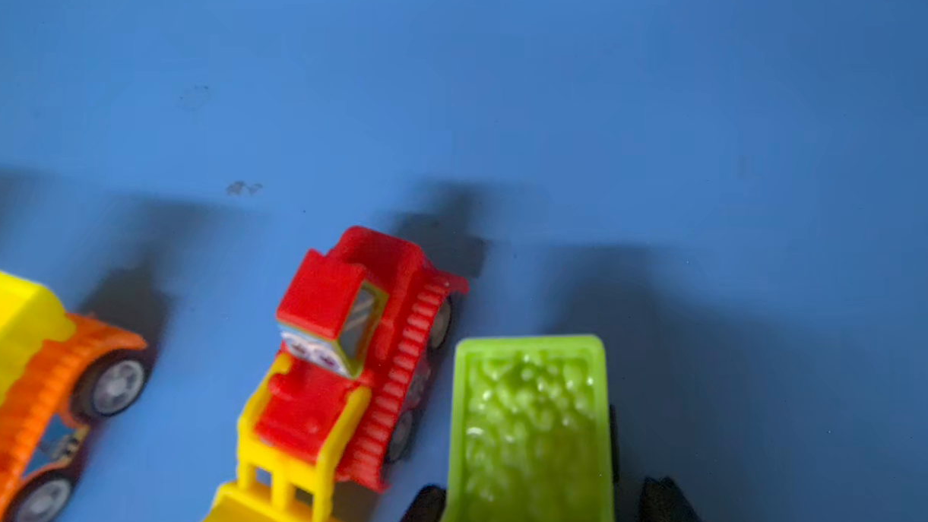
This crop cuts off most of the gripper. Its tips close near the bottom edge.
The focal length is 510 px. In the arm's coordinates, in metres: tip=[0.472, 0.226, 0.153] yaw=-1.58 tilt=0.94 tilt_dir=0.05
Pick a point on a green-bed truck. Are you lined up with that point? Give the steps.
Green-bed truck: at (529, 462)
Where the gripper would land if lowered vertically: (539, 507)
Error right in the picture ≈ 0.000 m
Error up in the picture ≈ 0.006 m
Picture right, in the arm's axes = (cos(yaw), sin(yaw)) = (cos(-1.58), sin(-1.58)) = (-0.009, -1.000)
Picture up, in the arm's axes = (-sin(yaw), cos(yaw)) = (1.000, -0.009)
Move = error right * picture right + error up * picture up = 0.000 * (-0.009, -1.000) + 0.006 * (1.000, -0.009) = (0.006, 0.000) m
Target = tip + move = (0.472, 0.226) + (0.006, 0.000) = (0.478, 0.226) m
Distance to move = sqrt(0.006^2 + 0.000^2) = 0.006 m
Lined up (within 0.02 m)? 0.006 < 0.02, so yes
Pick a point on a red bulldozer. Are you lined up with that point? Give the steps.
Red bulldozer: at (346, 349)
Where the gripper would land if lowered vertically: (539, 507)
Error right in the picture ≈ -0.034 m
Error up in the picture ≈ 0.024 m
Picture right, in the arm's axes = (cos(yaw), sin(yaw)) = (cos(-1.58), sin(-1.58)) = (-0.009, -1.000)
Picture up, in the arm's axes = (-sin(yaw), cos(yaw)) = (1.000, -0.009)
Move = error right * picture right + error up * picture up = -0.034 * (-0.009, -1.000) + 0.024 * (1.000, -0.009) = (0.024, 0.034) m
Target = tip + move = (0.472, 0.226) + (0.024, 0.034) = (0.496, 0.260) m
Distance to move = sqrt(0.024^2 + 0.034^2) = 0.042 m
Lined up (within 0.02 m)? 0.042 >= 0.02, so no
